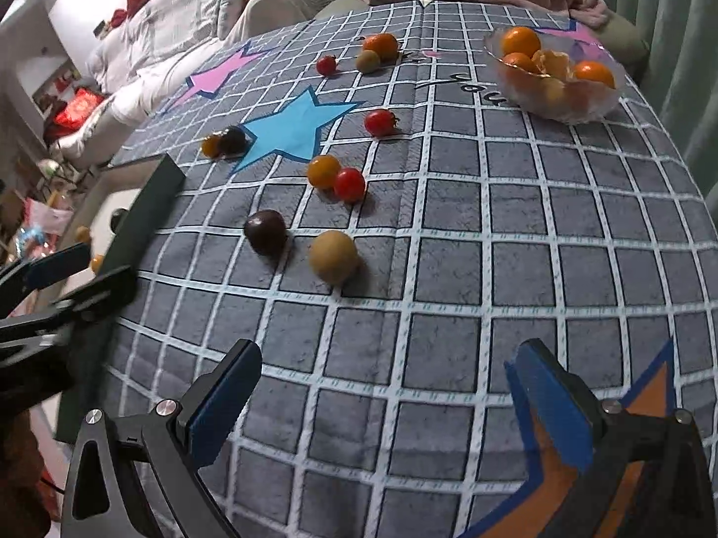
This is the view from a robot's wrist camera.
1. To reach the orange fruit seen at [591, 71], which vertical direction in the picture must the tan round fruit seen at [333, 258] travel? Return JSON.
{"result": "up"}
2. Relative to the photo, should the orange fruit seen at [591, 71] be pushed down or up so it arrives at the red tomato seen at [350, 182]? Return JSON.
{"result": "down"}
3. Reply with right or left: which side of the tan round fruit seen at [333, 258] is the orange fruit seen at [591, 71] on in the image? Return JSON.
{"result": "right"}
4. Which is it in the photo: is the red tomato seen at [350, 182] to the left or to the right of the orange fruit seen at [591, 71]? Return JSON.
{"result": "left"}
